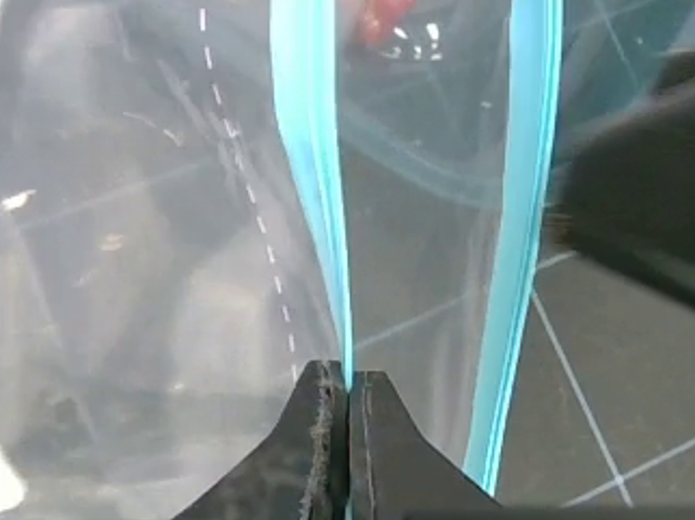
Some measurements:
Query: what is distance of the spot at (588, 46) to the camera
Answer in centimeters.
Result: Close to 44.6 centimeters.
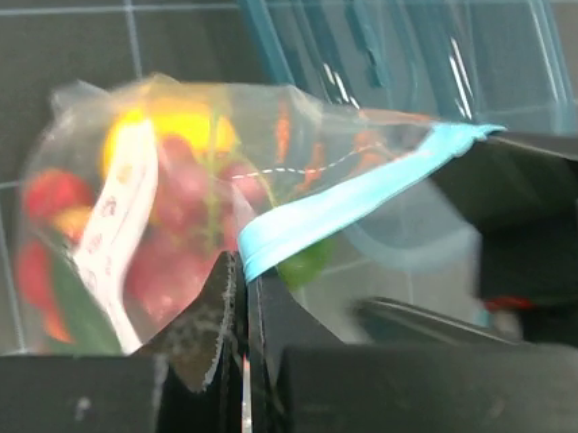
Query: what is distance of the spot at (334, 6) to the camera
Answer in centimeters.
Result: Close to 43.1 centimeters.
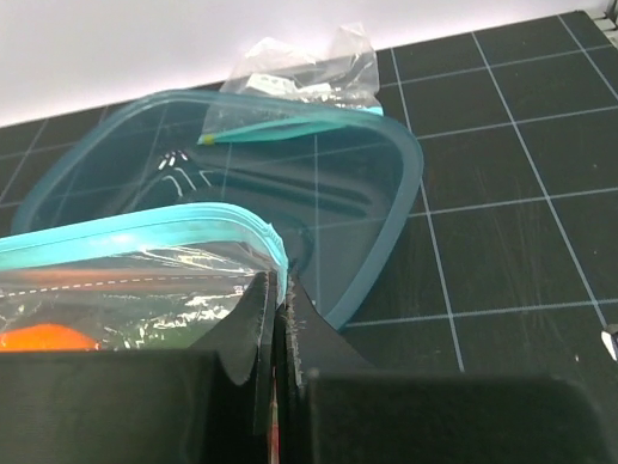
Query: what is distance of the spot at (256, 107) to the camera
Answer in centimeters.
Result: Close to 56.8 centimeters.
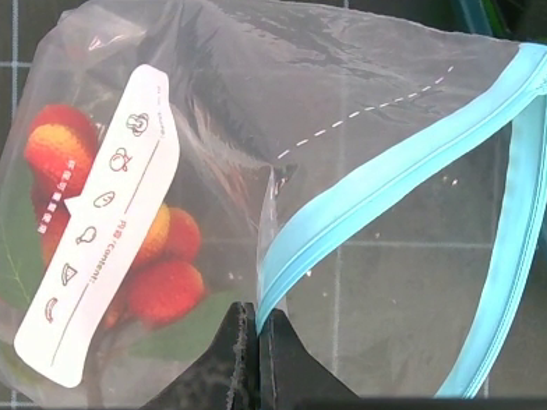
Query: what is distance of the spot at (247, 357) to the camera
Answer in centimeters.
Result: Close to 10.5 centimeters.
